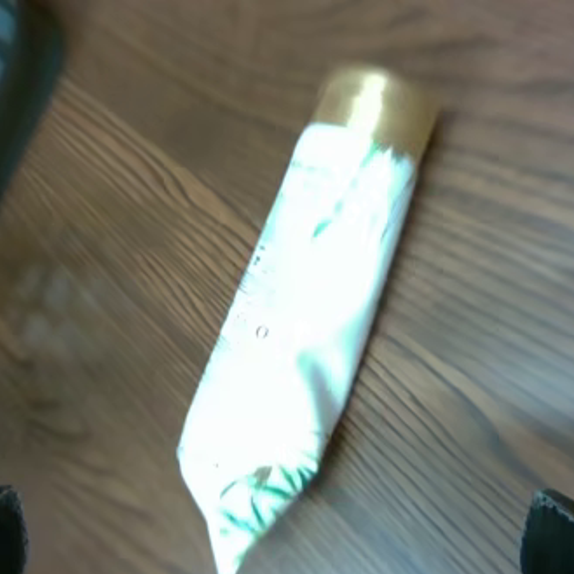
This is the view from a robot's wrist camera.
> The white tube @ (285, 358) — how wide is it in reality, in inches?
2.3 in
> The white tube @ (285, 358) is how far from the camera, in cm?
Close to 22.7 cm.
